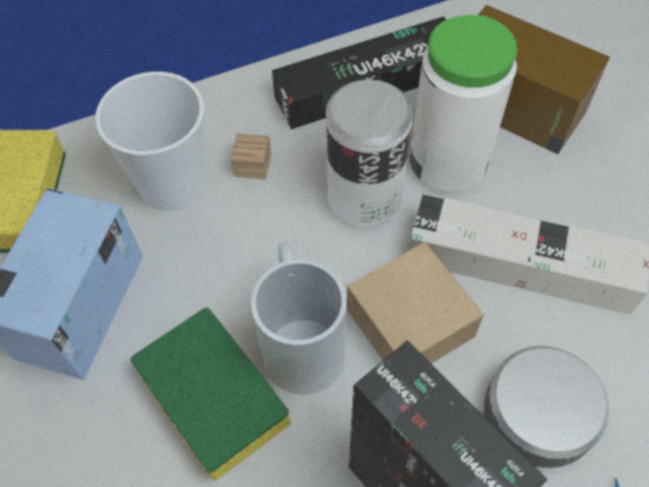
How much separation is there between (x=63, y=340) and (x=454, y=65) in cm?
35.1

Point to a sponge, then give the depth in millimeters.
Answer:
(212,392), 540 millimeters

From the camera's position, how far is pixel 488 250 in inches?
23.13

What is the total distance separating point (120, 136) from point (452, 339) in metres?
0.326

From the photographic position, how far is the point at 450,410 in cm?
38.2

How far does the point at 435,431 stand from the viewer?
376 millimetres

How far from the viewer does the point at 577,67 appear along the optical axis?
2.109ft

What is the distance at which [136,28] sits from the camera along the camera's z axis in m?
2.000

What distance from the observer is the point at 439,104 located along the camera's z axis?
57.4 cm

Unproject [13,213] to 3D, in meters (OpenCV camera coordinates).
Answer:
(-0.264, -0.026, 0.620)

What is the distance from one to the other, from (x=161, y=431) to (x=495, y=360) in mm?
266

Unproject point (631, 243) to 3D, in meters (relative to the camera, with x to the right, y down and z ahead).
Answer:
(0.246, 0.000, 0.589)

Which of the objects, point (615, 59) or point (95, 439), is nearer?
point (95, 439)

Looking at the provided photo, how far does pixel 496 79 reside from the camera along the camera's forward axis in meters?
0.550

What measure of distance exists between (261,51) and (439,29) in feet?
4.745

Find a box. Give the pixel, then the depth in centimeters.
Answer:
(434, 455), 37.0 centimeters

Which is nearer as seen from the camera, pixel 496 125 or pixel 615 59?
pixel 496 125

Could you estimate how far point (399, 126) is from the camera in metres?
0.549

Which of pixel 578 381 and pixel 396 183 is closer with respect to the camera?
pixel 578 381

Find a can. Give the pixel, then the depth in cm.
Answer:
(547, 405), 52.5 cm

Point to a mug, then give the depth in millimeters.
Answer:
(301,315), 590 millimeters
